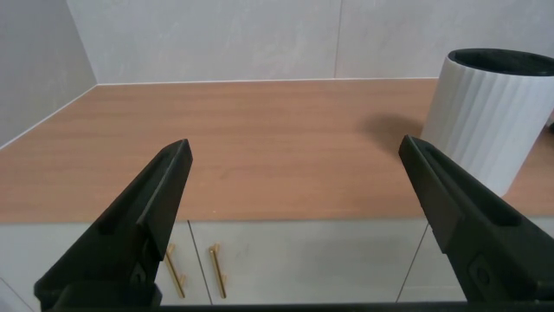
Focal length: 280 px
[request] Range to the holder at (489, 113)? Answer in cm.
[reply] around 37.2cm
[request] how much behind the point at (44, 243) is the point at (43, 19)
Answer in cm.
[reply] around 24.4cm
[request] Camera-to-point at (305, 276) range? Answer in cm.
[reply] around 54.8cm
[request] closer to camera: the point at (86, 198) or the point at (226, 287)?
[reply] the point at (86, 198)
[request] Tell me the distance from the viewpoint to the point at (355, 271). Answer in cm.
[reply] around 54.5cm
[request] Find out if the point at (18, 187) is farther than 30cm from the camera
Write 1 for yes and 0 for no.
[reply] 1
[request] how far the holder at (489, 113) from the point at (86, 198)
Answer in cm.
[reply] around 62.2cm
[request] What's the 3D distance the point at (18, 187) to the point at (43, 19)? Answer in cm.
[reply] around 47.9cm
